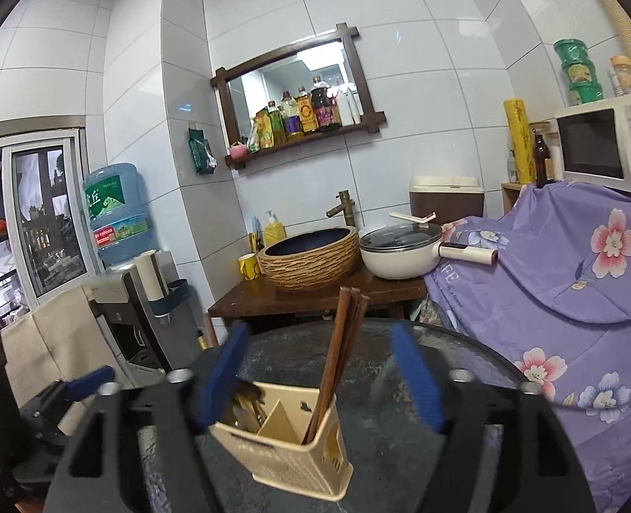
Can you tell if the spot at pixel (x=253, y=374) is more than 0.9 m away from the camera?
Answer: no
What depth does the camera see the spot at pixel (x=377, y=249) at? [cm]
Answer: 76.4
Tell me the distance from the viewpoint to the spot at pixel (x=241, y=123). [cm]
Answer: 117.1
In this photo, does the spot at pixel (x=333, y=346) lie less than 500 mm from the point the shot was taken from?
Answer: yes
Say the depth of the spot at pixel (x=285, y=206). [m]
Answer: 1.241
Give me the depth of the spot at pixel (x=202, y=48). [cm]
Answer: 99.3
